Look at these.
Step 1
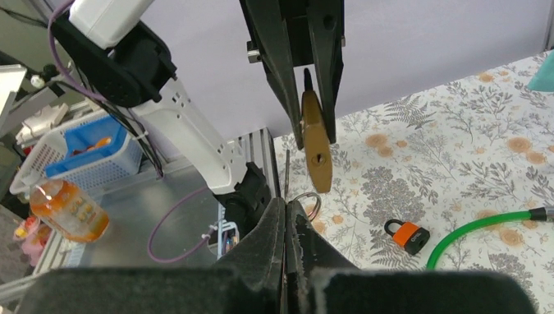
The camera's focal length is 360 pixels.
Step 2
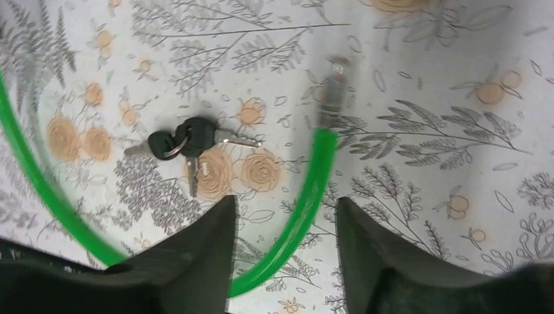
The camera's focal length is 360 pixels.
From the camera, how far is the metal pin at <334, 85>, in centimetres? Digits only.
20.6
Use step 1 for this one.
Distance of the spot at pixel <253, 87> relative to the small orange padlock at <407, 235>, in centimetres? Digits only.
48.9
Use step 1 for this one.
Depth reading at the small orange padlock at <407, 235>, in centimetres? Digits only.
55.8
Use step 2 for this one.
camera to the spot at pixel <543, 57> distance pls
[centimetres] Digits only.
16.3
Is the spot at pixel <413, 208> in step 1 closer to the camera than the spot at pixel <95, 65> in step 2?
nope
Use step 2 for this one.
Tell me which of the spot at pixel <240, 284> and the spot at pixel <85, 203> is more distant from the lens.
spot at pixel <85, 203>
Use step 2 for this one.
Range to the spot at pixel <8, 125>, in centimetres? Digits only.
29.8
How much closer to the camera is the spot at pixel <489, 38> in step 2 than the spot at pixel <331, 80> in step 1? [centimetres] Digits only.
7.0
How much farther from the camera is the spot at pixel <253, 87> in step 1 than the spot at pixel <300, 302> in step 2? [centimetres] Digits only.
60.8
